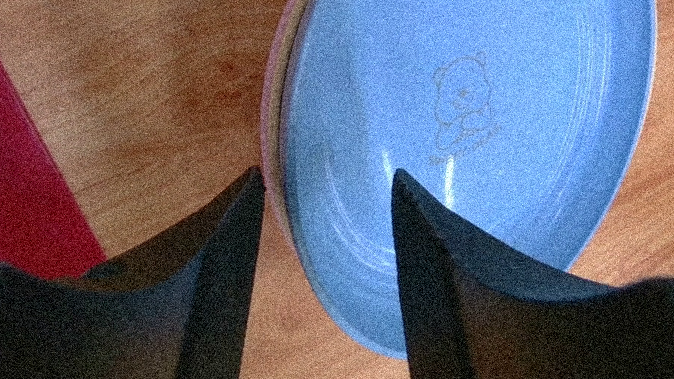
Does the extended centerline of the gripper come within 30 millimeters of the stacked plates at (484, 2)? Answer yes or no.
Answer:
No
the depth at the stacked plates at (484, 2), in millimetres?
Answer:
194 millimeters
